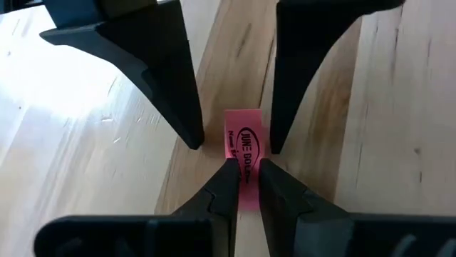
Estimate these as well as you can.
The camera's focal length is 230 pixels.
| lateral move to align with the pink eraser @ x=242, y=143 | left: 0.3 cm |
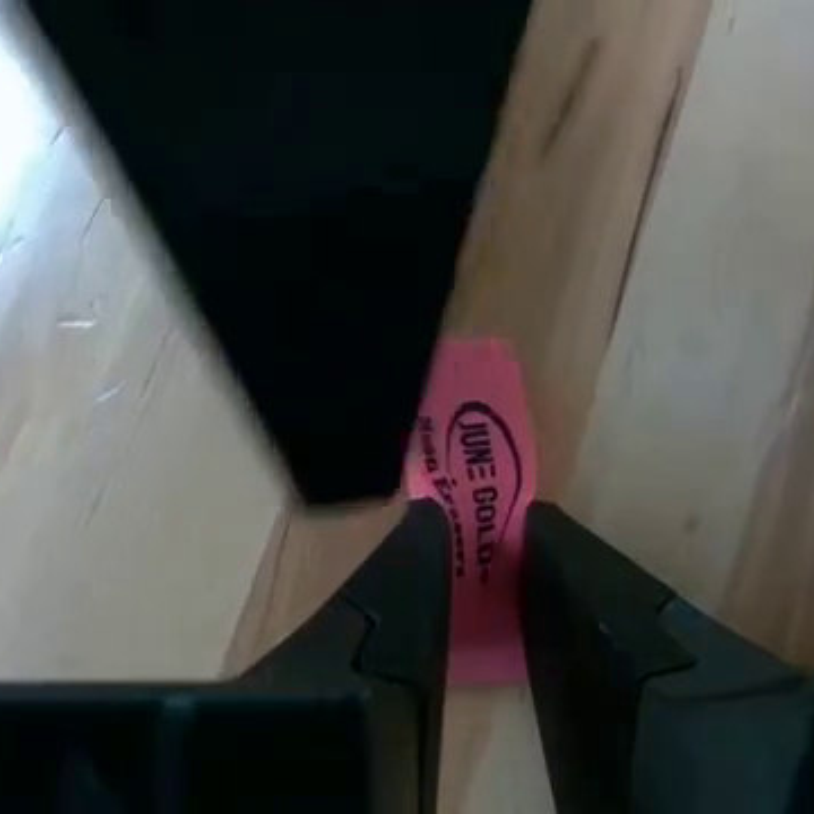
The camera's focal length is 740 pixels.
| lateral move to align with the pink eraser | left: 0.2 cm |
